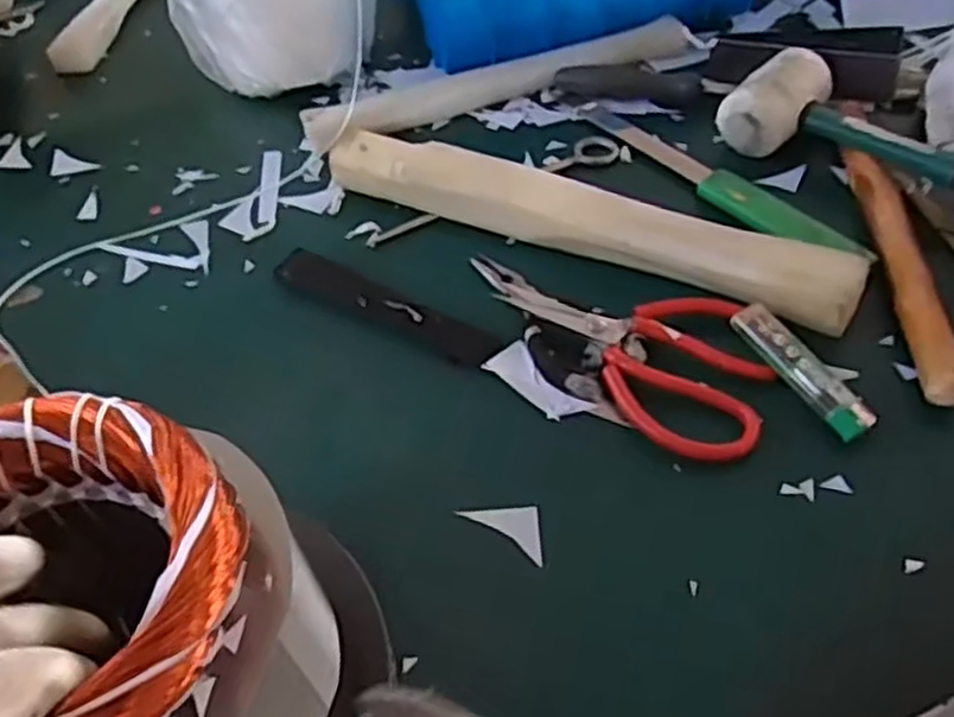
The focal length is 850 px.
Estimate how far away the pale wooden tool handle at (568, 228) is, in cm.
51.0
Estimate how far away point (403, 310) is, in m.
0.49
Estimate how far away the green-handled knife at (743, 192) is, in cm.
55.5
